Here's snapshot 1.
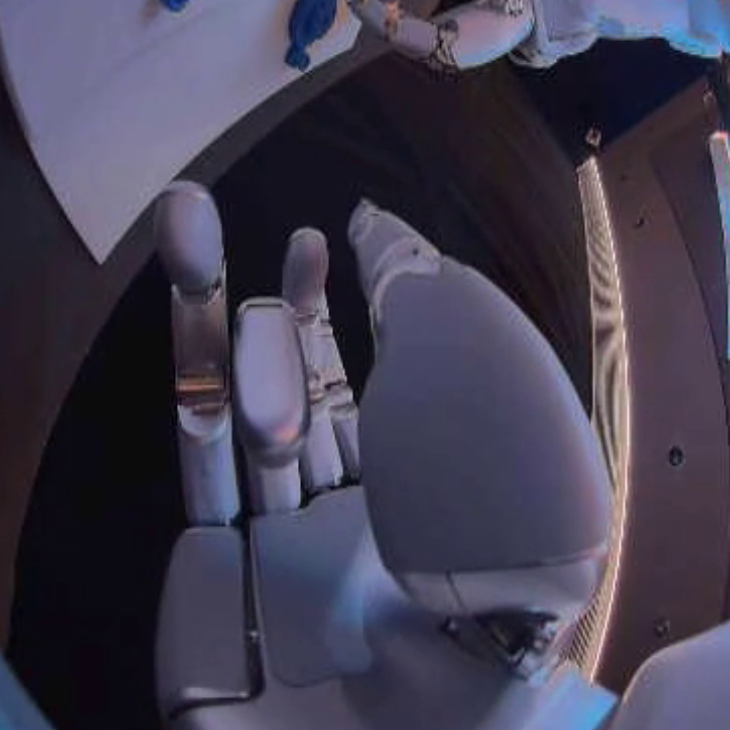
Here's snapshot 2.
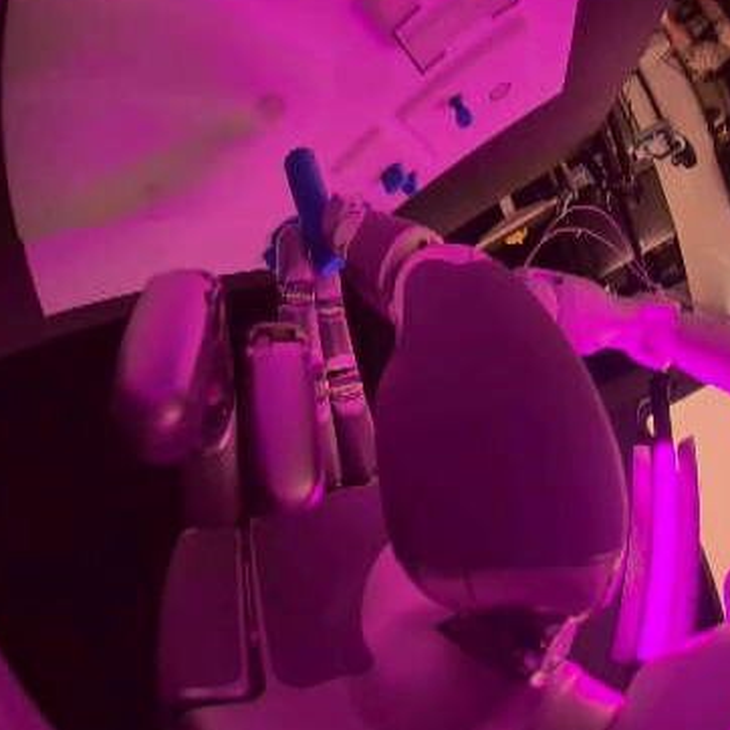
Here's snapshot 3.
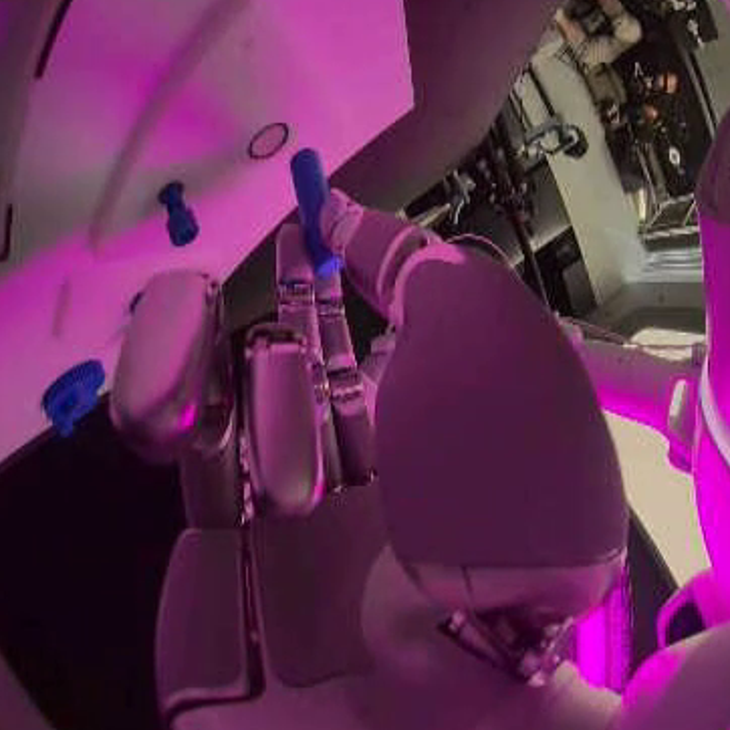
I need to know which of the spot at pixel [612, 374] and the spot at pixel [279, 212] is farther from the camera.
Of the two, the spot at pixel [612, 374] and the spot at pixel [279, 212], the farther is the spot at pixel [612, 374].
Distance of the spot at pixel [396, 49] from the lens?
Looking through the camera, the spot at pixel [396, 49] is about 10.5 centimeters away.
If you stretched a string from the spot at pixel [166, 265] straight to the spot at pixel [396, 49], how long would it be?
The spot at pixel [166, 265] and the spot at pixel [396, 49] are 17.3 centimeters apart.
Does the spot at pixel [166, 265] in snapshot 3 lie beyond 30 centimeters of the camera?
no
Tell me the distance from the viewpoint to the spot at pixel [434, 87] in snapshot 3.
The spot at pixel [434, 87] in snapshot 3 has a depth from the camera of 16.5 centimeters.
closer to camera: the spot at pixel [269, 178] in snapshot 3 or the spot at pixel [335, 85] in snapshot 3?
From the camera's viewpoint, the closer of the spot at pixel [269, 178] in snapshot 3 and the spot at pixel [335, 85] in snapshot 3 is the spot at pixel [335, 85] in snapshot 3.
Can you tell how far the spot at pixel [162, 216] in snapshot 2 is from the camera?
The depth at the spot at pixel [162, 216] in snapshot 2 is 14.4 centimeters.
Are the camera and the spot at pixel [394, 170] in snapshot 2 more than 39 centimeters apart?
no
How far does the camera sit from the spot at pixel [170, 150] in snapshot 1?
The camera is separated from the spot at pixel [170, 150] in snapshot 1 by 15.1 centimeters.
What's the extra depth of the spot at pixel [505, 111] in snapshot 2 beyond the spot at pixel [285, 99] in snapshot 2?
The difference in camera distance, the spot at pixel [505, 111] in snapshot 2 minus the spot at pixel [285, 99] in snapshot 2, is 9.0 centimeters.
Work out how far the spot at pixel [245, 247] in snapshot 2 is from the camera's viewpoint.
In camera coordinates, the spot at pixel [245, 247] in snapshot 2 has a depth of 24.8 centimeters.
